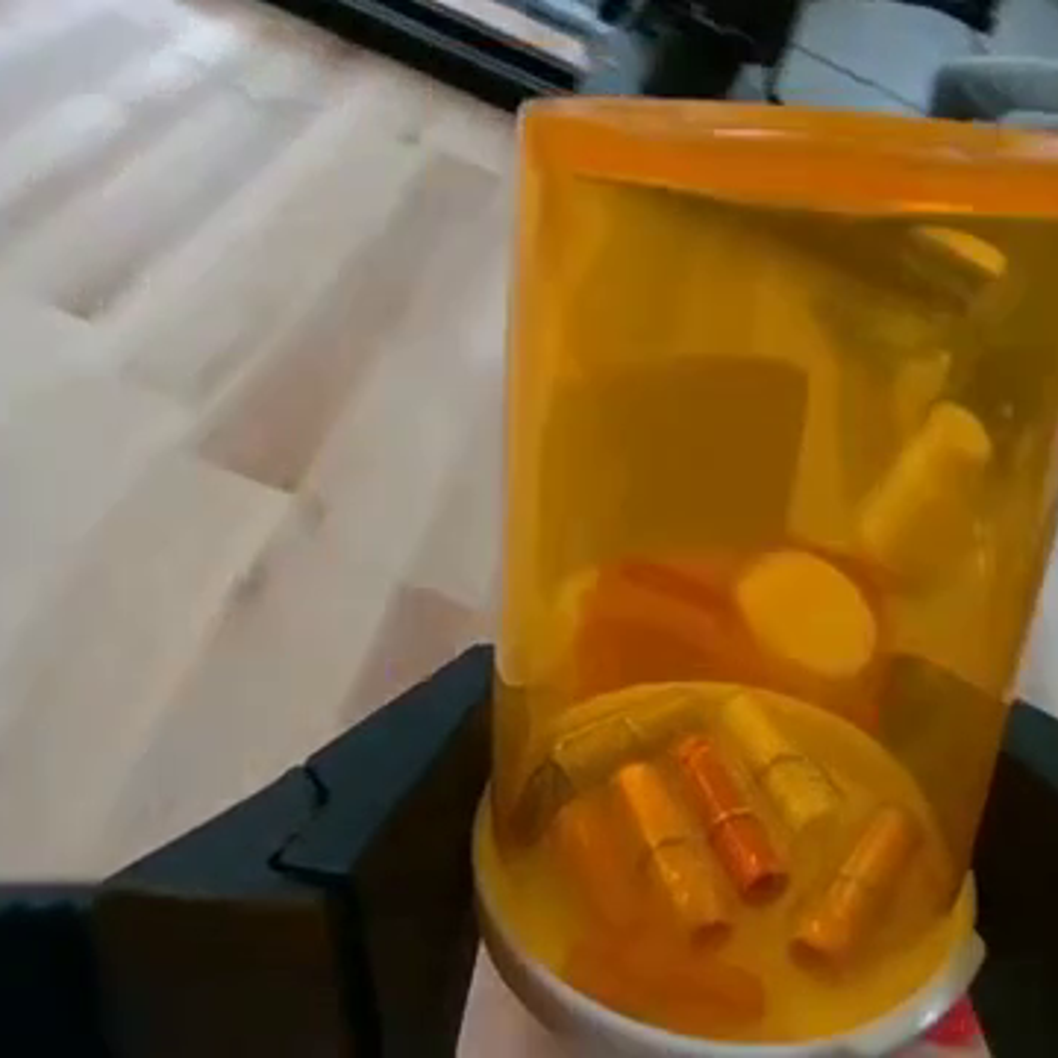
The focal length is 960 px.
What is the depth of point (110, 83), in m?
0.45
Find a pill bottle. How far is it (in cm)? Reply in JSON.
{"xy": [818, 280], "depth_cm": 6.0}
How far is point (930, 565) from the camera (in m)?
0.07
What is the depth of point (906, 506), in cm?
6.5
